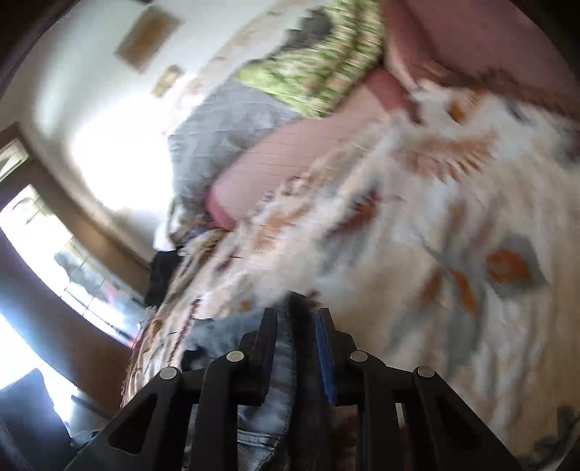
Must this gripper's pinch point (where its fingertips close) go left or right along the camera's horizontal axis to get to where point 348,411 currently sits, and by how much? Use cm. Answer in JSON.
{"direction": "right", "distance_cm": 4.2}

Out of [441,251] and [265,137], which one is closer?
[441,251]

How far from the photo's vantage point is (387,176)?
11.82 inches

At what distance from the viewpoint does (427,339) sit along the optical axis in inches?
5.28

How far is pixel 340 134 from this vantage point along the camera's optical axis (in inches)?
21.99

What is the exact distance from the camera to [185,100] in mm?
742

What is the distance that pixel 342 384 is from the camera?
0.068m

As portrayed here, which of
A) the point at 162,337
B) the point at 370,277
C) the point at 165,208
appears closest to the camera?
the point at 370,277

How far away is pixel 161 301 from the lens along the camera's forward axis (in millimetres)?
863

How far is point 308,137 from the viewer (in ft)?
1.911

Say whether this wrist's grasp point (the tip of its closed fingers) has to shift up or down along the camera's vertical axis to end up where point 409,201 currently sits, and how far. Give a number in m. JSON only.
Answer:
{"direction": "up", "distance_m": 0.102}

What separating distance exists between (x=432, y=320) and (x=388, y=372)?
10.0cm

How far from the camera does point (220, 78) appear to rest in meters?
0.682

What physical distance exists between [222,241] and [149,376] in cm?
51.7

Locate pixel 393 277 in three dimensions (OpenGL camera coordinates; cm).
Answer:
(9.5, -2.1, -19.5)

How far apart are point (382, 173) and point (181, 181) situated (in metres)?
0.720

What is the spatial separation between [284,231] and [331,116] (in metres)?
0.379

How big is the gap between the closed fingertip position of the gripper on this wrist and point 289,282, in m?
0.192

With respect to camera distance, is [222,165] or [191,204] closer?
[222,165]

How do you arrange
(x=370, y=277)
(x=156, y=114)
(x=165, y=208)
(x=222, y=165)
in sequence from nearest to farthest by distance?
(x=370, y=277)
(x=222, y=165)
(x=156, y=114)
(x=165, y=208)

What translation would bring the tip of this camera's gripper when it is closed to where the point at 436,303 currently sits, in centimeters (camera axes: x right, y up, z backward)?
(11.0, -0.1, -1.6)

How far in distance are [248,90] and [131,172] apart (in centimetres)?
92.7

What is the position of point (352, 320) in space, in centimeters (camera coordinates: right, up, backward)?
(5.6, -6.2, -20.2)

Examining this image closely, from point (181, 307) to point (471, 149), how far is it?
0.759 m

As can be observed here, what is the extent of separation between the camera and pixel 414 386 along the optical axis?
6.1cm

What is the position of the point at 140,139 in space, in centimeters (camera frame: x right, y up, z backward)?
(-81.9, 62.1, -86.2)

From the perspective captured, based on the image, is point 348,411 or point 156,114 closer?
point 348,411
